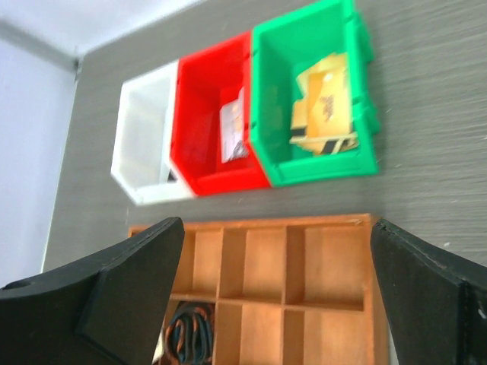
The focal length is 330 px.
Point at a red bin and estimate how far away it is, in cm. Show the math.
Pixel: (214, 75)
Opposite edges: (205, 49), (222, 192)
Apparent span = √((222 - 205)² + (192 - 49)²) = 144 px
Real span ≈ 18.3 cm
Depth = focal length × real span / apparent span = 330 × 18.3 / 144 = 41.9 cm
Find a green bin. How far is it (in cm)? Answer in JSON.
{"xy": [321, 30], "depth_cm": 36.6}
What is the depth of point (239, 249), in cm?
40.1
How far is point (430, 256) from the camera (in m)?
0.097
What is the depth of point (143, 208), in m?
0.532
